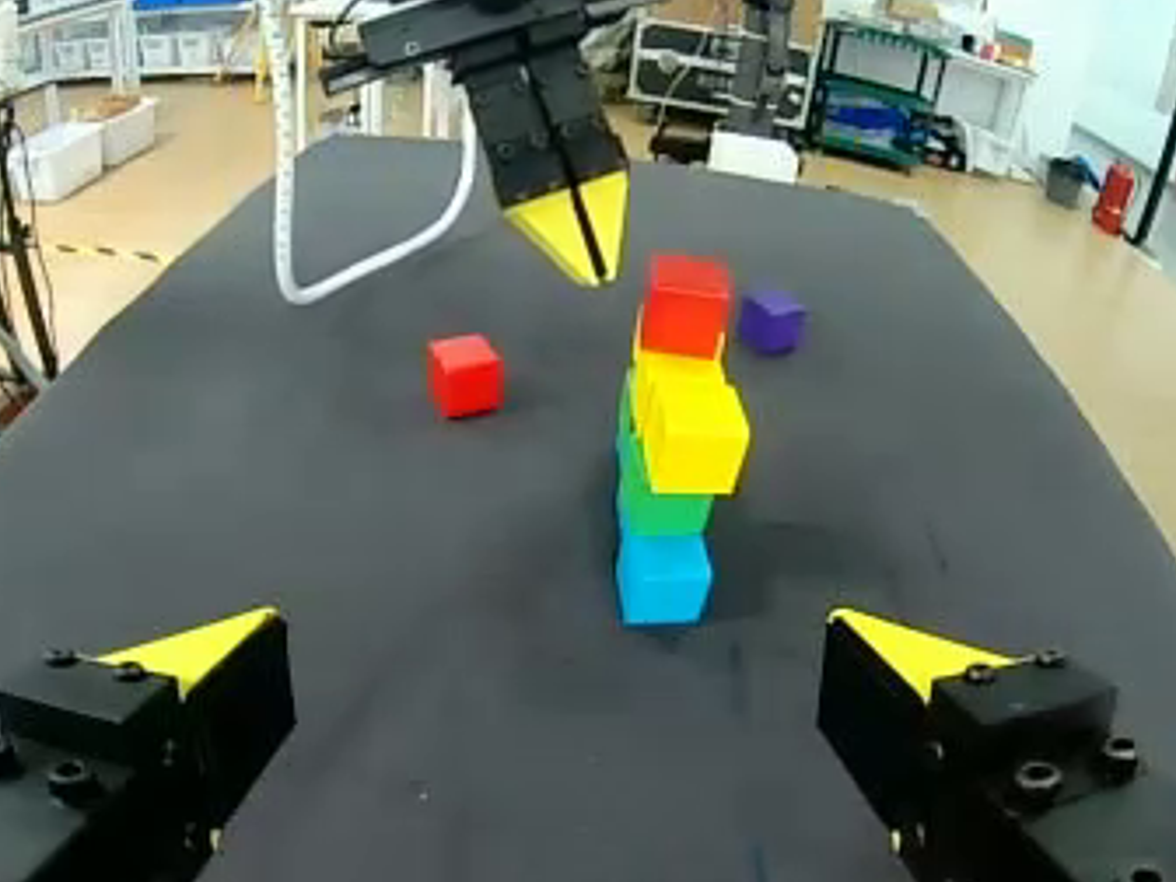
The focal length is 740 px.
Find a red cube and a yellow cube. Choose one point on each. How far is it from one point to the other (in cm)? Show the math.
Red cube: pixel (687, 292), depth: about 27.4 cm
Yellow cube: pixel (694, 439), depth: about 25.3 cm
Gap in the image plane: about 5.3 cm
Depth gap = 27.4 - 25.3 = 2.1 cm
Straight-line distance = sqrt(gap in the image plane^2 + depth gap^2) = sqrt(5.3^2 + 2.1^2) = 5.7 cm
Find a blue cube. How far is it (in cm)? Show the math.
Position in the image: (666, 579)
Edge pixels: (617, 579), (708, 579)
Size in the image = 708 - 617 = 91 px
True size: about 3.5 cm
Distance = focal length * true size / size in the image = 740 * 3.5 / 91 = 28.5 cm
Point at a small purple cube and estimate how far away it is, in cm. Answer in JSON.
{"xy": [775, 320], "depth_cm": 46.0}
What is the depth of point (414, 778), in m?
0.215
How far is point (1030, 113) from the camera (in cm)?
416.0
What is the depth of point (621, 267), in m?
0.553
